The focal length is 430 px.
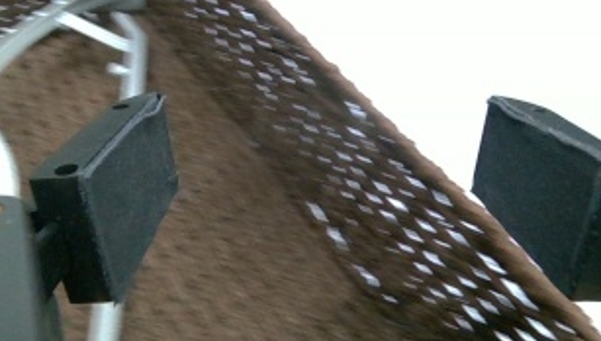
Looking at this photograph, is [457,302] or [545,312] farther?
[457,302]

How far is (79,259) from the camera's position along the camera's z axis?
77mm

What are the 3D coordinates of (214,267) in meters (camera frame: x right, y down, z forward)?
(-0.051, 0.058, 0.254)

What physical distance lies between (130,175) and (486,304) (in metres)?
0.162

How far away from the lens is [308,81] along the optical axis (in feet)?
0.698

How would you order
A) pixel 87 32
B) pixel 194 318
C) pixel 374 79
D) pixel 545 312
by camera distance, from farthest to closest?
pixel 374 79 > pixel 87 32 > pixel 194 318 > pixel 545 312

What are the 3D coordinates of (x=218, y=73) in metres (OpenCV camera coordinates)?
(-0.058, -0.068, 0.298)

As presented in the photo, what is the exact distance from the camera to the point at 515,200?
97 mm

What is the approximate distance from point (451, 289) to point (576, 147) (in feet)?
0.445

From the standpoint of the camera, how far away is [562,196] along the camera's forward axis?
8.3cm

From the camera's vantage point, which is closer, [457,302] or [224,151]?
[457,302]

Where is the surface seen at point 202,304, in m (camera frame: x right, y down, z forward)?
(-0.055, 0.076, 0.242)

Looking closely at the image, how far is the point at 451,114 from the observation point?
1.190 ft

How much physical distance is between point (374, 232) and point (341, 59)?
19.5 cm

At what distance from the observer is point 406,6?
43.6cm

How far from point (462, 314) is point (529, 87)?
0.287 metres

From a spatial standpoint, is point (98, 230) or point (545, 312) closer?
point (98, 230)

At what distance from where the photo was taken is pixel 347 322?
0.823 ft

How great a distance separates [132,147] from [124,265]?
2.3cm

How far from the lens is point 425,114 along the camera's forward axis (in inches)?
14.06

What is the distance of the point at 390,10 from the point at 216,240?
11.78 inches

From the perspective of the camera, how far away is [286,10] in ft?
1.300

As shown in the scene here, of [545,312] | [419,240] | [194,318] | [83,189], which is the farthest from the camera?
[194,318]
